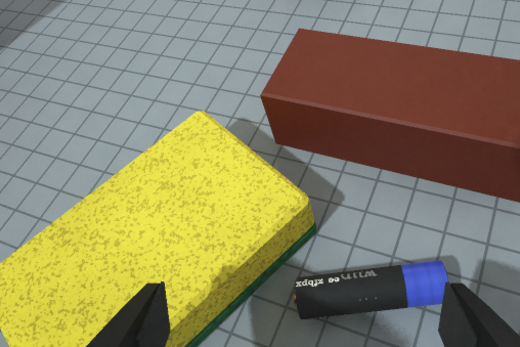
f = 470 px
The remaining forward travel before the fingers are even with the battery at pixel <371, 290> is 0.8 in.
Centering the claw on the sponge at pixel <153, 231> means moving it 2.1 in to the left and 0.1 in up.
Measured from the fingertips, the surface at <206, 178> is 2.6 in away.
